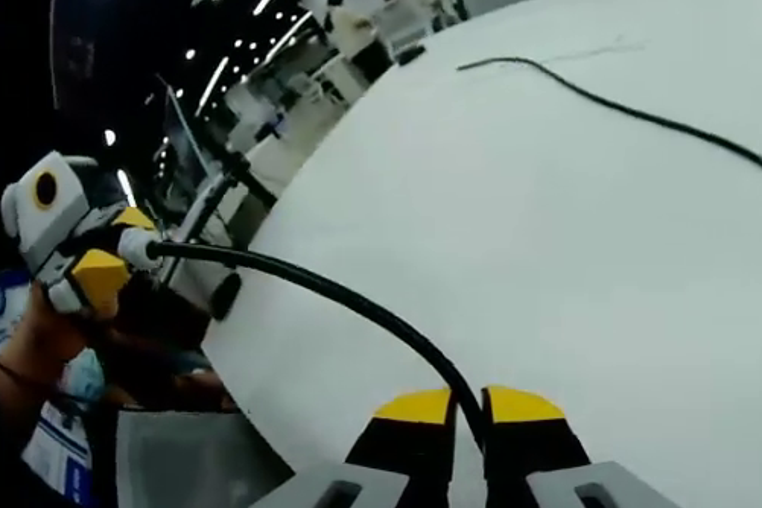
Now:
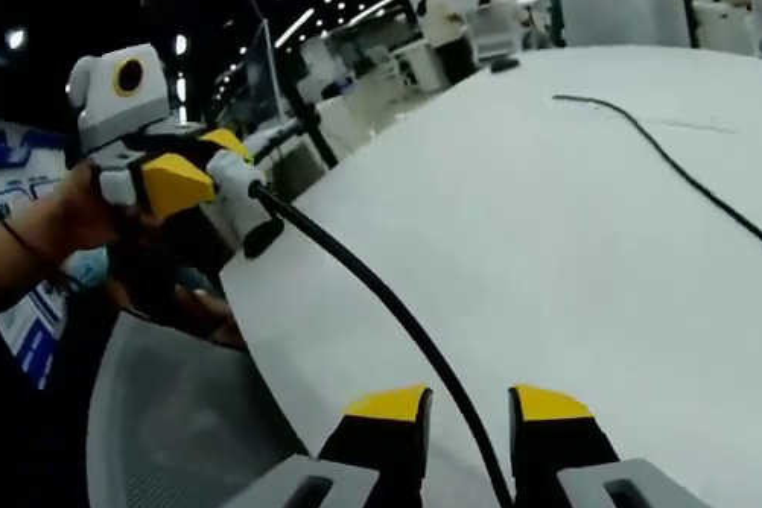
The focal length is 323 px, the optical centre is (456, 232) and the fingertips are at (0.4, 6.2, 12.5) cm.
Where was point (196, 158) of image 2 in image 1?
[110, 245]
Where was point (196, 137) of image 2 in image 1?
[110, 224]
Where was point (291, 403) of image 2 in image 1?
[288, 448]
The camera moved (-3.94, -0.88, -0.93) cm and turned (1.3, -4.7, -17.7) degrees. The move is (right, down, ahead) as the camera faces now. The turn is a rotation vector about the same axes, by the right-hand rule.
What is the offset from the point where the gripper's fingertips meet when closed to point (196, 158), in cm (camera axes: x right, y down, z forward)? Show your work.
Same point in image 1: (110, 245)
Lens distortion: too large to triangulate
Depth ≈ 14.4 cm
Right of the camera ≈ -15.7 cm
Down from the camera ≈ -4.4 cm
Offset = (right, down, depth) − fingertips = (-15.7, -4.4, 14.4) − (0.4, 6.2, 12.5) = (-16.1, -10.6, 1.9) cm
Is that point where the fingertips would close? no
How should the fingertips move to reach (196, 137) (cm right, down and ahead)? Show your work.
Same point in image 1: (110, 224)
Lens distortion: too large to triangulate
Depth ≈ 14.6 cm
Right of the camera ≈ -16.2 cm
Down from the camera ≈ -5.9 cm
Offset = (right, down, depth) − fingertips = (-16.2, -5.9, 14.6) − (0.4, 6.2, 12.5) = (-16.6, -12.1, 2.1) cm
Is that point where the fingertips would close? no
